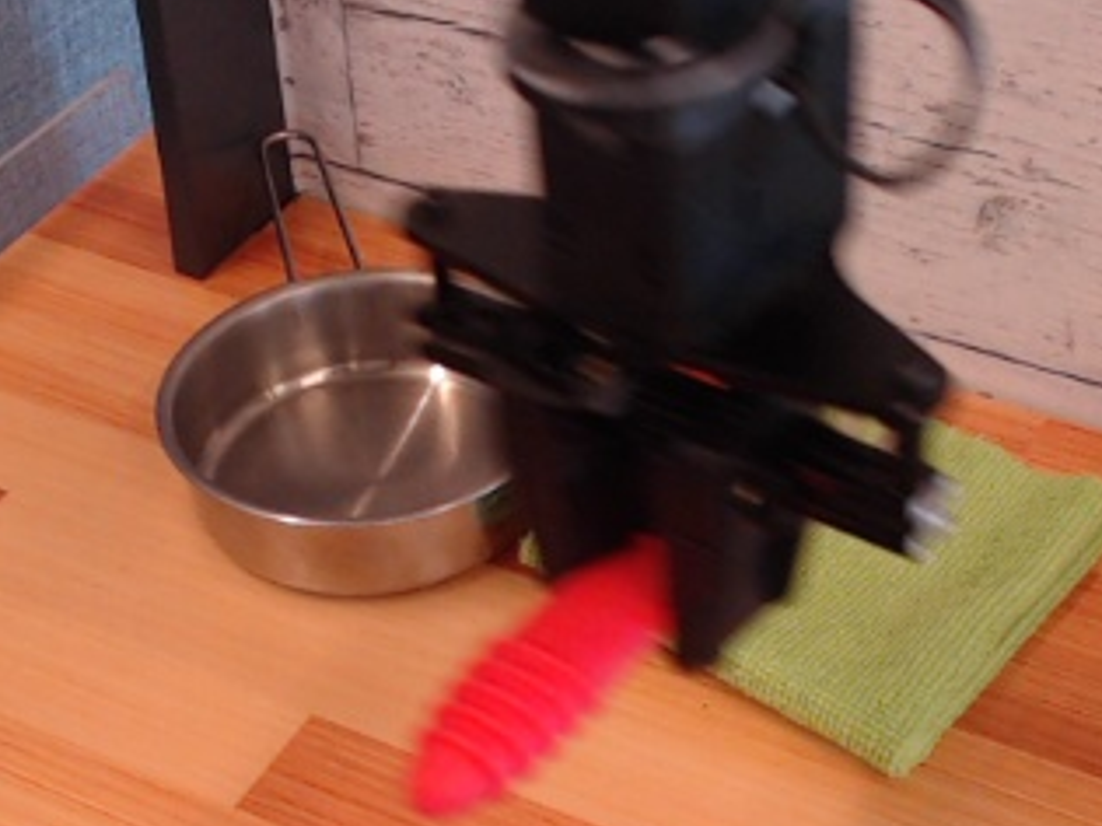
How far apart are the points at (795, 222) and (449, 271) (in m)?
0.063
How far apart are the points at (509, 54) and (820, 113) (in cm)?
5.3
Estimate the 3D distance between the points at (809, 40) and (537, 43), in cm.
4.2
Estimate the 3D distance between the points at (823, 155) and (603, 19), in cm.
5.4
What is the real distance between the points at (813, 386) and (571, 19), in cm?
6.3
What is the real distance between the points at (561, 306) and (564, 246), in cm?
1.2
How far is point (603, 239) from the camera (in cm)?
31.6
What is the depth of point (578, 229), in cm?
31.8
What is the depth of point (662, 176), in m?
0.300
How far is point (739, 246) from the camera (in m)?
0.319
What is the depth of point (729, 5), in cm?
29.0
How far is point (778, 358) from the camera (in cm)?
31.8
